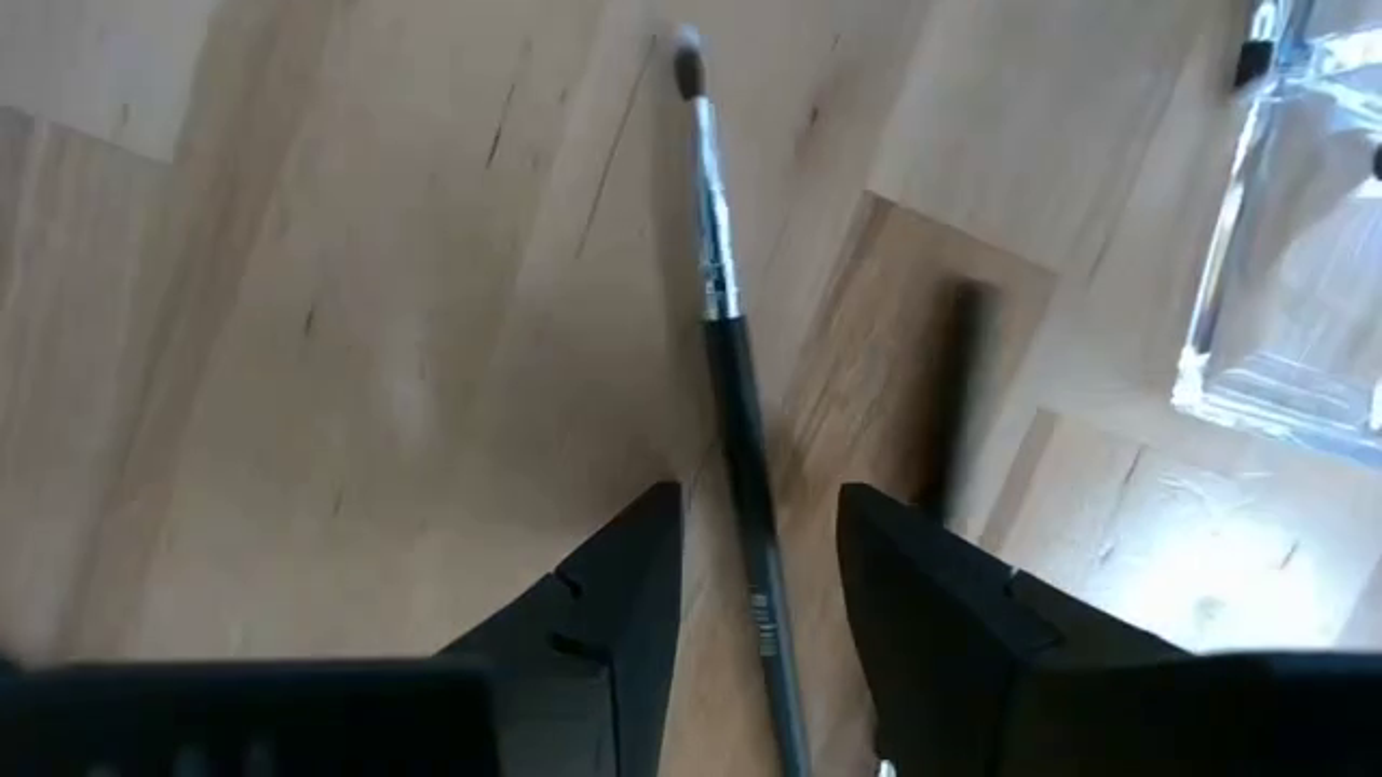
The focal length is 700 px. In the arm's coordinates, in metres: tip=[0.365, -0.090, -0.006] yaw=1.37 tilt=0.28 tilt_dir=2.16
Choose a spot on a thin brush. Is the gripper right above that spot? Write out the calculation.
Thin brush: pixel (724, 367)
Spot straight below the gripper: (770, 508)
Error right in the image ≈ -0.008 m
Error up in the image ≈ 0.022 m
Image right, in the arm's axes = (cos(yaw), sin(yaw)) = (cos(1.37), sin(1.37)) = (0.199, 0.980)
Image up, in the arm's axes = (-sin(yaw), cos(yaw)) = (-0.980, 0.199)
Move = error right × image right + error up × image up = -0.008 × (0.199, 0.980) + 0.022 × (-0.980, 0.199) = (-0.023, -0.003) m
New position = tip + move = (0.365, -0.090) + (-0.023, -0.003) = (0.342, -0.093) m
Distance to move = √((-0.023)² + (-0.003)²) = 0.023 m
Lined up (within 0.02 m)? 0.023 ≥ 0.02, so no
